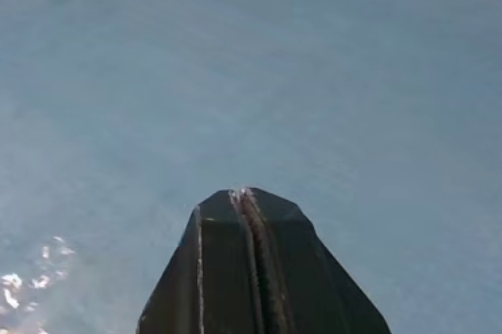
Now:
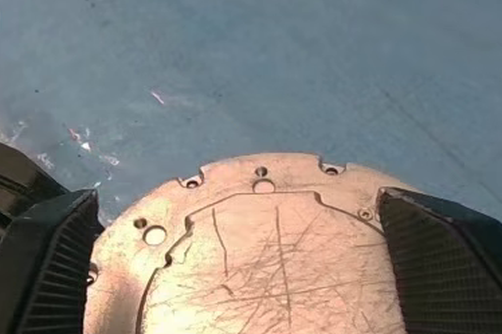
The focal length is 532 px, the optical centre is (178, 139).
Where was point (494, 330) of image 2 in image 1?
on the gripper
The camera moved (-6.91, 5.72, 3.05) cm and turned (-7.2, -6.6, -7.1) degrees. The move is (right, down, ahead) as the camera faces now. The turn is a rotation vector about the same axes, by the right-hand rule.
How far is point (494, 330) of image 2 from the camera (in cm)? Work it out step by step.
In image 1: it moves with the camera, so can't triangulate
Depth ≈ 6.8 cm
